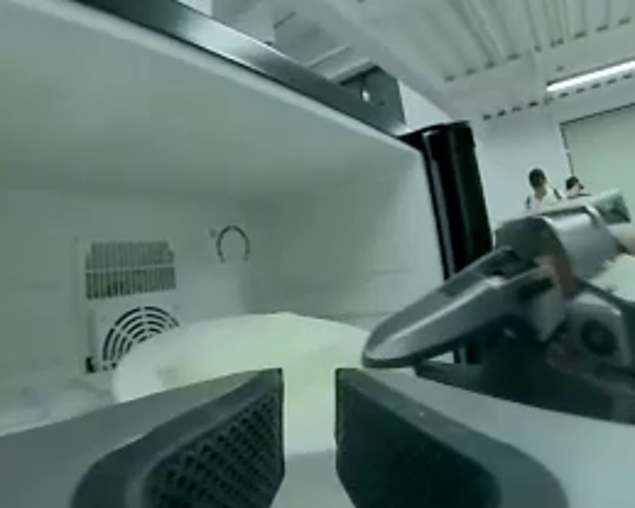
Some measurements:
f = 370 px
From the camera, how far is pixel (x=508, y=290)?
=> Approx. 16.9 cm.
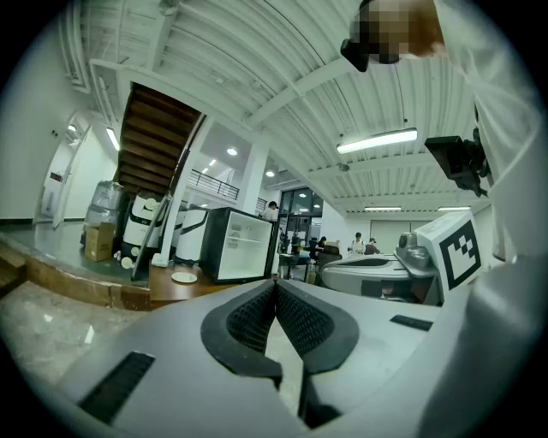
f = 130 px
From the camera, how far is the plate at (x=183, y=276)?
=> Approx. 88.5 cm.
